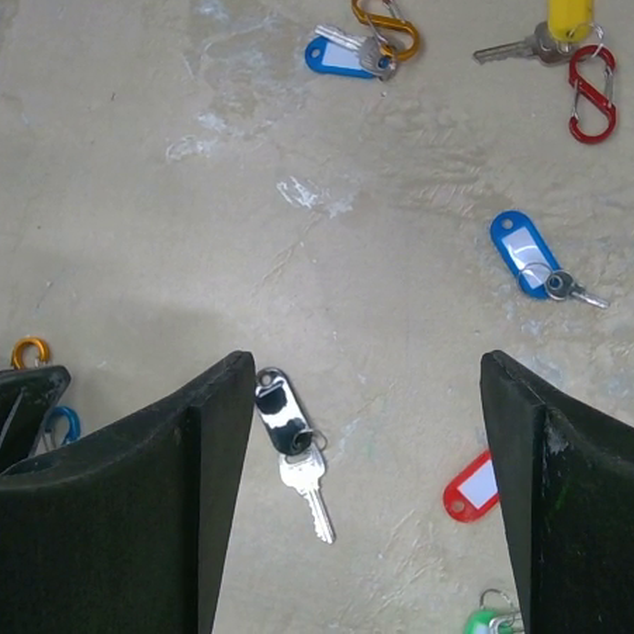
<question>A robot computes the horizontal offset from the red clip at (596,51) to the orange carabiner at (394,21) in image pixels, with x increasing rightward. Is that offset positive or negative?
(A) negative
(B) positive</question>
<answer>A</answer>
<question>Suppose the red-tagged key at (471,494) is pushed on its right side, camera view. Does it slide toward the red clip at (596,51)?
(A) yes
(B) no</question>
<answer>B</answer>
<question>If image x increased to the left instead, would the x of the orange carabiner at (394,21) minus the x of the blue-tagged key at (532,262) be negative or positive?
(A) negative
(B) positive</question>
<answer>B</answer>
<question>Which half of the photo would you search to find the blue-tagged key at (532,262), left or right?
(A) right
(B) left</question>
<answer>A</answer>
